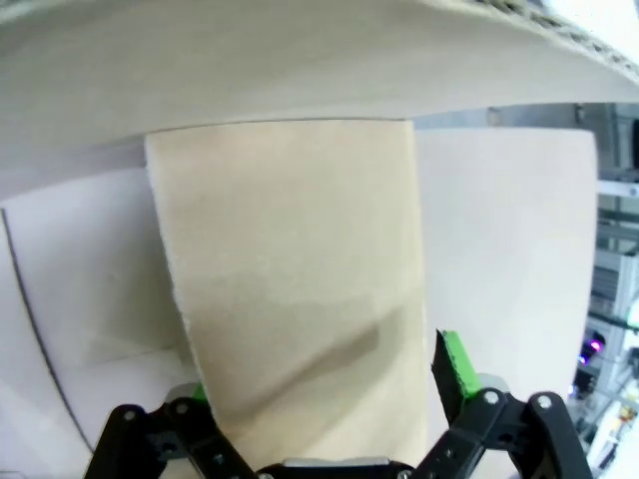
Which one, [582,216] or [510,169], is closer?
[510,169]

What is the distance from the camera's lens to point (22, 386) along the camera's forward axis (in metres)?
0.186

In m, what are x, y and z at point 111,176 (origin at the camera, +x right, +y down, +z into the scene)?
(-0.128, -0.044, 0.195)

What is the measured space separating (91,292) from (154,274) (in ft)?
0.148

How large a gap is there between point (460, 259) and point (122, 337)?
297mm

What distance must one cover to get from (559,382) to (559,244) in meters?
0.272

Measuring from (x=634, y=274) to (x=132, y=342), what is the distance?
1463 mm

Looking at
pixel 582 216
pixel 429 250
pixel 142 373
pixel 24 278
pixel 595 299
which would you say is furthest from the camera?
pixel 595 299

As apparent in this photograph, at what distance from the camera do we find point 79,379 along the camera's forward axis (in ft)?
0.672

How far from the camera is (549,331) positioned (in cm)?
44.2

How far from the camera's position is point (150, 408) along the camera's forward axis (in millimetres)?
229

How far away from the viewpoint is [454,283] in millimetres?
335

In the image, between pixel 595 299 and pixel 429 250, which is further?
pixel 595 299

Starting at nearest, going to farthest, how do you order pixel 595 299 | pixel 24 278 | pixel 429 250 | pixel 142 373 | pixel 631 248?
pixel 24 278 < pixel 142 373 < pixel 429 250 < pixel 631 248 < pixel 595 299

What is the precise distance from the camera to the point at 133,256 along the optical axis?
0.686ft

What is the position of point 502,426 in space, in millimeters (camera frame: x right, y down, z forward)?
(52, 51, 85)

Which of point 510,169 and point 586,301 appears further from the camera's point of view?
point 586,301

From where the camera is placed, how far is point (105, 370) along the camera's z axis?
0.212m

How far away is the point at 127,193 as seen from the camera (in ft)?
0.658

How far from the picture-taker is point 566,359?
1.624ft

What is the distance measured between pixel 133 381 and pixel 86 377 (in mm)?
35

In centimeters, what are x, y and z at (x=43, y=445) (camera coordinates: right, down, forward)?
(-22.0, 15.8, 19.6)

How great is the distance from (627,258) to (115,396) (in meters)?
1.439
